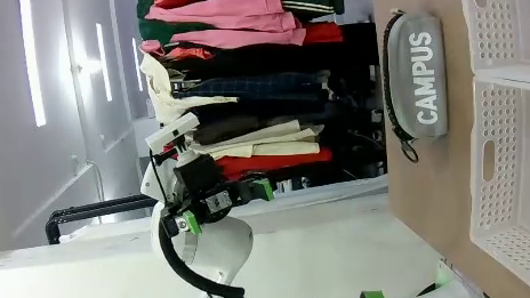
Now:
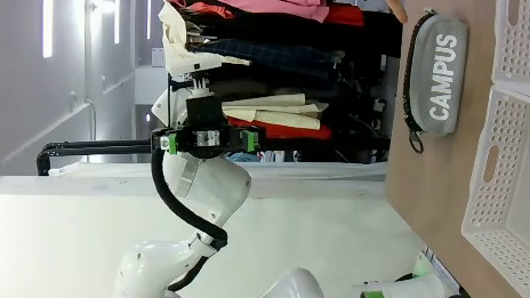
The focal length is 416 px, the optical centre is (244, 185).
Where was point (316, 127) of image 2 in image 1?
[316, 150]
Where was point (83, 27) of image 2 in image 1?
[73, 90]
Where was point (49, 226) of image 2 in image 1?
[67, 294]
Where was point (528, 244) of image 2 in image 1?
out of view
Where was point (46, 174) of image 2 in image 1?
[57, 242]
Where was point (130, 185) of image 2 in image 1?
[143, 240]
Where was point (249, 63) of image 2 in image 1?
[237, 99]
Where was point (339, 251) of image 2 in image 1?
[362, 271]
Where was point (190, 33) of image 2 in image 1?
[173, 80]
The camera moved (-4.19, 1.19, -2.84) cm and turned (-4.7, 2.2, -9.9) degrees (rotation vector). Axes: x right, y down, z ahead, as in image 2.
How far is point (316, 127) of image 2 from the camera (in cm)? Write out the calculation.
In image 1: (316, 150)
Lens distortion: small
Without the rotation = (316, 150) rotated by (4.7, -2.2, 9.9) degrees = (308, 127)
Disparity in x = 308 - 316 = -8 px, too small to triangulate
Depth ~ 200.2 cm
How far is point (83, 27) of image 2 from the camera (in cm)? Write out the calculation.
In image 1: (73, 90)
Lens distortion: too large to triangulate
Depth ~ 352.0 cm
